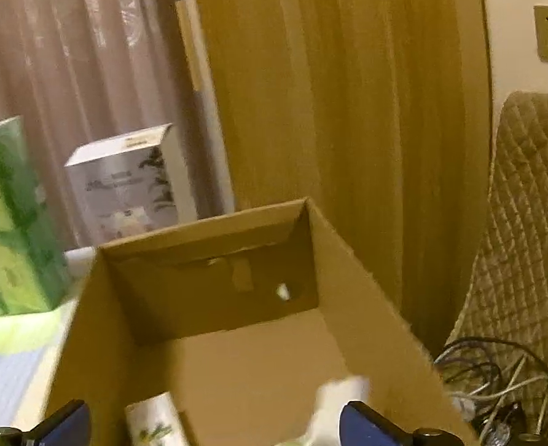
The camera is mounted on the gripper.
From the lens, pixel (x=180, y=39) is about 1.352 m away.
Pixel (x=3, y=95) and pixel (x=83, y=270) differ in depth, and the closer of them is pixel (x=83, y=270).
Of the two, pixel (x=105, y=187) and pixel (x=214, y=338), the farther is pixel (x=105, y=187).
Out of pixel (x=523, y=412) and pixel (x=193, y=246), the one further from the camera is pixel (x=523, y=412).
